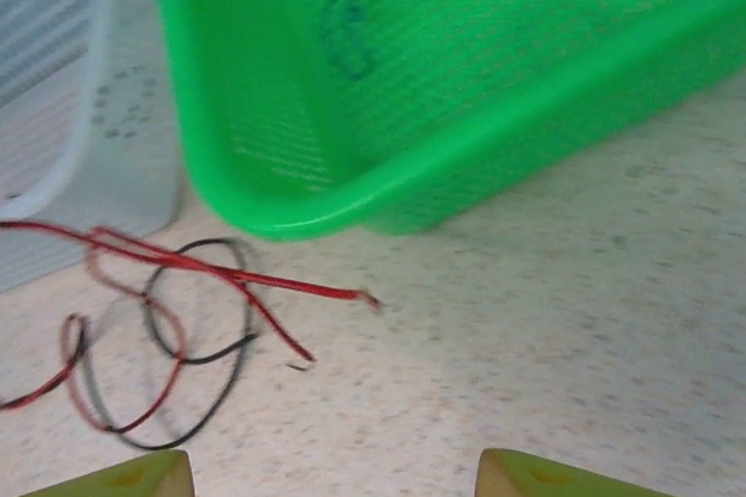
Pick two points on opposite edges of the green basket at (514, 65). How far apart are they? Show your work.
True span ≈ 21.6 cm
Edge pixels: (177, 86), (704, 86)
Span in pixels = 704 - 177 = 527 px
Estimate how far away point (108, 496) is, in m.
0.075
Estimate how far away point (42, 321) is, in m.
0.404
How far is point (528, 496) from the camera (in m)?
0.072
